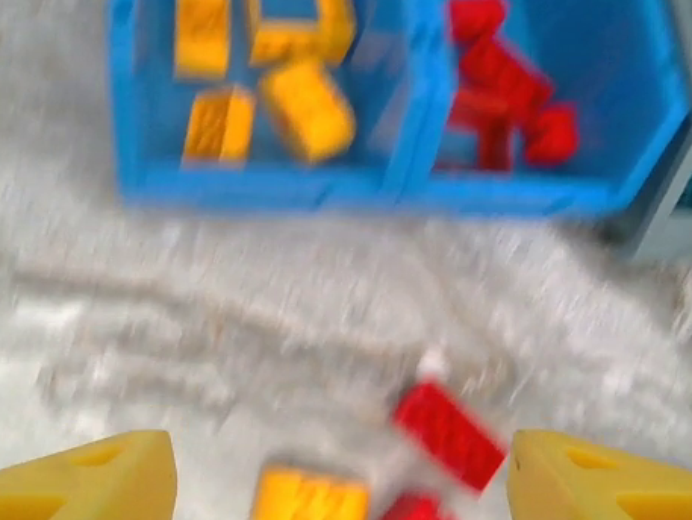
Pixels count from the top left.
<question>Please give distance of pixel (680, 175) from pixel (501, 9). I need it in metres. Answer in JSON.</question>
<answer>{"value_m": 0.167}</answer>
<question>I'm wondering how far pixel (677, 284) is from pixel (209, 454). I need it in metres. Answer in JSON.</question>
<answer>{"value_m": 0.346}</answer>
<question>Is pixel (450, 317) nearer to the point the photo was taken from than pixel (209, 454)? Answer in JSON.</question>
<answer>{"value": false}</answer>
